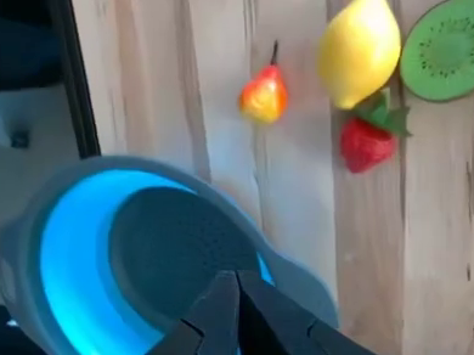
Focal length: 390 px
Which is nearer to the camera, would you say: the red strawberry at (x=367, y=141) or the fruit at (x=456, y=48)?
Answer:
The fruit.
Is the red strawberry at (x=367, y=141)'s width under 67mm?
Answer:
Yep.
